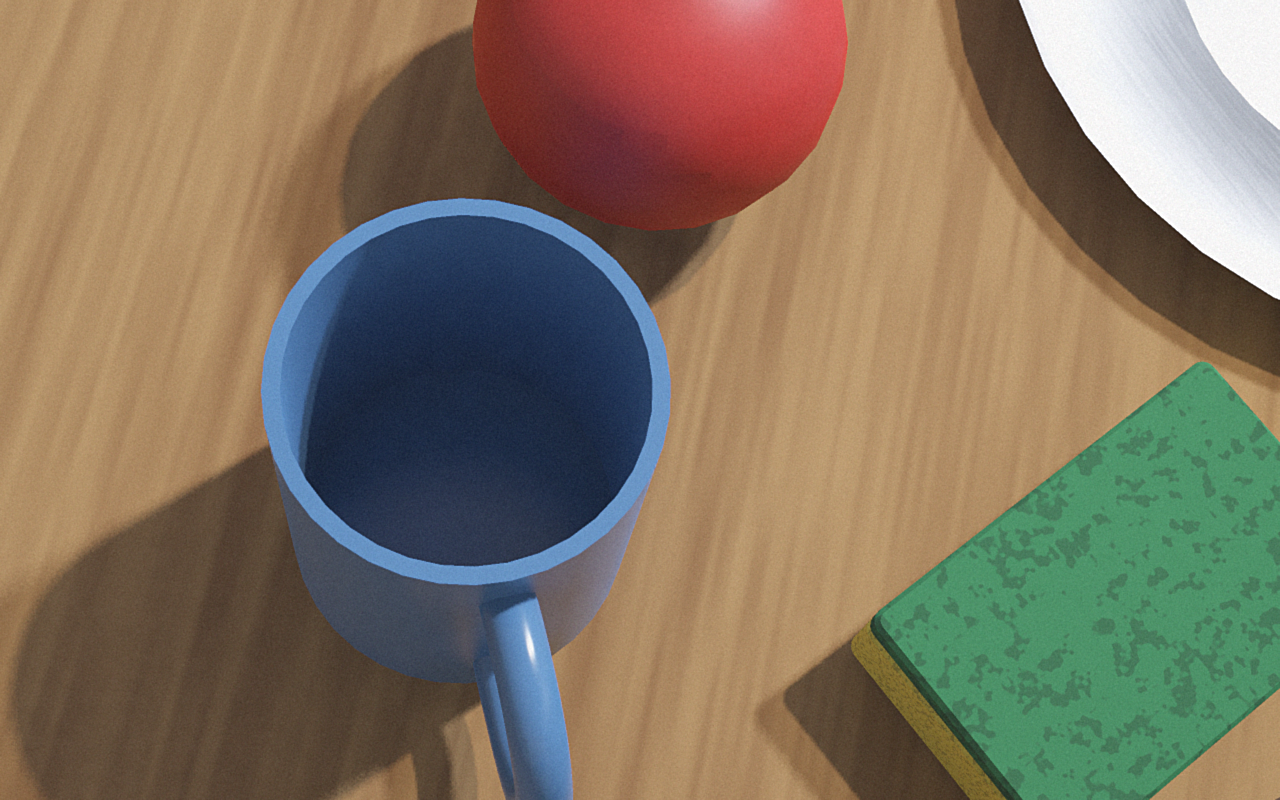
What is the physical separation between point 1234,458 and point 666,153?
0.13 m

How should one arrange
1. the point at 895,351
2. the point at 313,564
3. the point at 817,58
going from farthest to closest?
the point at 895,351
the point at 817,58
the point at 313,564

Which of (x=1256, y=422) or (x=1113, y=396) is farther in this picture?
(x=1113, y=396)

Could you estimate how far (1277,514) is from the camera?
409mm

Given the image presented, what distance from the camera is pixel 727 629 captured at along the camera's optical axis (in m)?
0.42

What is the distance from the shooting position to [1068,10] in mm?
455

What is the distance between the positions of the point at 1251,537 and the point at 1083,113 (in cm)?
9.9

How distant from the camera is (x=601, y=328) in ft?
1.21

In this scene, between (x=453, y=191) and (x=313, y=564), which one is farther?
(x=453, y=191)

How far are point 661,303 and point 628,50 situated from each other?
7.1 cm

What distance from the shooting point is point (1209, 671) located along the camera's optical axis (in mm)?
397

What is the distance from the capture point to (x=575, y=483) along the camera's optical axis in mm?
420

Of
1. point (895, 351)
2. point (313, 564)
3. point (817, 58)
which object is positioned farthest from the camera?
point (895, 351)

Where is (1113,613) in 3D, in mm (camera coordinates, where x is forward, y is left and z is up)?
(399, -91, -41)

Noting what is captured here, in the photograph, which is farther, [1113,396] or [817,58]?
[1113,396]

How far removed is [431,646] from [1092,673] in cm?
12.6

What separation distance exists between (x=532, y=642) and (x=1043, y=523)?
117mm

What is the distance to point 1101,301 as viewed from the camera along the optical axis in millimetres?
449

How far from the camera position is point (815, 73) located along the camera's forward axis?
1.306 ft

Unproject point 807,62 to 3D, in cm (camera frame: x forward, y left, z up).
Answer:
(39.5, -3.2, 6.4)

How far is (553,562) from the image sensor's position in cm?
33.3

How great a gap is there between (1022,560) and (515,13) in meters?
0.14

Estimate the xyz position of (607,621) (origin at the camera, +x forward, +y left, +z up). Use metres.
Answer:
(0.416, 0.007, -0.044)
